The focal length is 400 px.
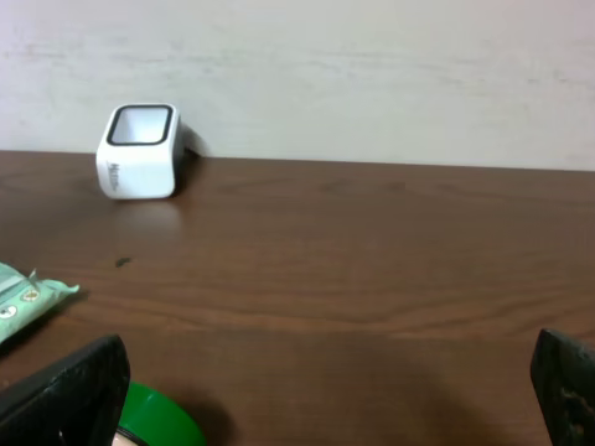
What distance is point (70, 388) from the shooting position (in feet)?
0.26

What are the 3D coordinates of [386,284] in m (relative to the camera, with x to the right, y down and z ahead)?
(0.083, 0.057, 0.370)

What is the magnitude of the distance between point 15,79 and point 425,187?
591mm

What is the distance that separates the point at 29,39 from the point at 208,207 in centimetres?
34.3

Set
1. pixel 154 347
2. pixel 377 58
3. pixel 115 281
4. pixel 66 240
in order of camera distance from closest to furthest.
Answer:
pixel 154 347 < pixel 115 281 < pixel 66 240 < pixel 377 58

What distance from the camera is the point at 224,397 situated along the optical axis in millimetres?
274

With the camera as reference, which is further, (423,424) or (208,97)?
(208,97)

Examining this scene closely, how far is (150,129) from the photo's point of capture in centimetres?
51.2

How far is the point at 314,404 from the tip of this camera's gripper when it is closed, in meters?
0.19

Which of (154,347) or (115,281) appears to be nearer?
(154,347)

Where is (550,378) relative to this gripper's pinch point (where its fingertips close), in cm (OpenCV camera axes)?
(5.0, 0.0, -1.1)

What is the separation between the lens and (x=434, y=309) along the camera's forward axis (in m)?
0.34

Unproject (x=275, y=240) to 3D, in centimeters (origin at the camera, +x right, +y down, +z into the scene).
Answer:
(-2.2, 1.9, 43.1)

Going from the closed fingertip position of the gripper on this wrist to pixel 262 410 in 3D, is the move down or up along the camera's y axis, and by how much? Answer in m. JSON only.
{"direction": "down", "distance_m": 0.088}

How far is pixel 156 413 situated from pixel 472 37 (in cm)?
53.8

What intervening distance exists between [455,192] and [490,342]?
261 mm

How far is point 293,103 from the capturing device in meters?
0.57

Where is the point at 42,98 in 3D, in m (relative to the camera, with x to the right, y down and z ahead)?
(-0.364, -0.179, 0.595)

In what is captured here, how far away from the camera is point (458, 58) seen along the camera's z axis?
51.7 cm

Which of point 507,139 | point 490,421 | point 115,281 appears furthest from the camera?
point 507,139

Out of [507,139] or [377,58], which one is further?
[507,139]

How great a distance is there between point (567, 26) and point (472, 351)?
44.6 cm

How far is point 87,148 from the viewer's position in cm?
63.0

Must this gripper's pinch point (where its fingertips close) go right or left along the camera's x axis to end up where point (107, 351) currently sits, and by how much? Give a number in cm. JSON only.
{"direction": "left", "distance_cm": 4.8}

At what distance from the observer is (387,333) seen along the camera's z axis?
12.54 inches

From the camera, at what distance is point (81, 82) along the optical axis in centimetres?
57.8

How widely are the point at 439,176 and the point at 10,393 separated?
568 millimetres
